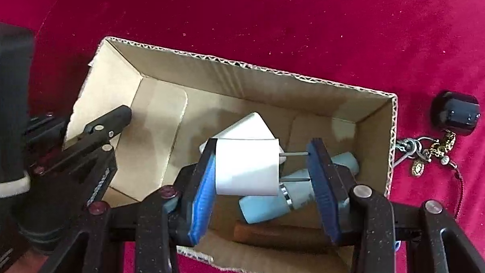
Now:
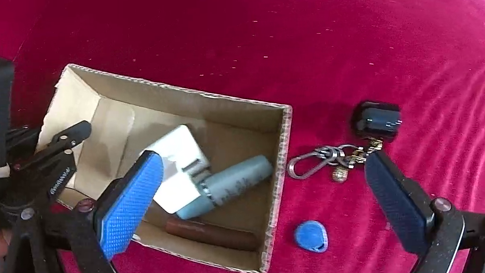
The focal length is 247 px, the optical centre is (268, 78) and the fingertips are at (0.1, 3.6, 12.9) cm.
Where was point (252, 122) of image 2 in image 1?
[344, 110]
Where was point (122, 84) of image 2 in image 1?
[172, 61]
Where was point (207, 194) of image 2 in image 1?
[284, 194]
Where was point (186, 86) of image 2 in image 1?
[257, 64]
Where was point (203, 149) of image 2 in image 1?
[279, 141]
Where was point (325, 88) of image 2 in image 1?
[402, 75]
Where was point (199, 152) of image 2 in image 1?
[277, 145]
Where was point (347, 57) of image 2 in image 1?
[420, 43]
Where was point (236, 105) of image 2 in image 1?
[336, 91]
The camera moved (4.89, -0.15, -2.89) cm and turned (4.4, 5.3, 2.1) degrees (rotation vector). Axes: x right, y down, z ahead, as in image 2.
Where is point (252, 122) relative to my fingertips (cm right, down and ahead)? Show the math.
Same point in image 1: (344, 110)
Lens distortion: small
Corrected for the turn = (344, 110) rotated by (-4.4, -5.3, -2.1) degrees = (322, 126)
Parallax in x = 322 - 252 = 70 px
Pixels from centre = 322 - 268 = 54 px
Depth = (focal length * move right - pixels from centre * move ahead) / parallax = (247 * 4.89 - 54 * (-2.89)) / 70 = (1207.83 - (-156.06)) / 70 = 1363.89 / 70 = 19.5 cm
Right of the camera = (x - centre x) * depth / focal length = (252 - 268) * 19.5 / 247 = -1.3 cm
Down from the camera = (y - centre y) * depth / focal length = (122 - 78) * 19.5 / 247 = 3.5 cm
From the fingertips = (right, down, depth) - fingertips = (-1.3, 3.5, 19.5) - (0.1, 3.6, 12.9) = (-1.4, -0.1, 6.6) cm
Between the fingers? no
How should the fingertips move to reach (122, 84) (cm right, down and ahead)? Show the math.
Same point in image 1: (172, 61)
Lens distortion: too large to triangulate
Depth by eye ~ 18.4 cm
Right of the camera ~ -12.5 cm
Down from the camera ~ 0.5 cm
From the fingertips = (right, down, depth) - fingertips = (-12.5, 0.5, 18.4) - (0.1, 3.6, 12.9) = (-12.6, -3.1, 5.5) cm
Between the fingers? no
